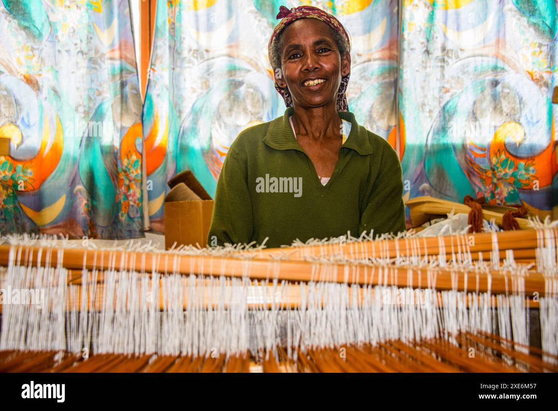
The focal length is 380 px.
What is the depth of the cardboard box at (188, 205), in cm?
160.7
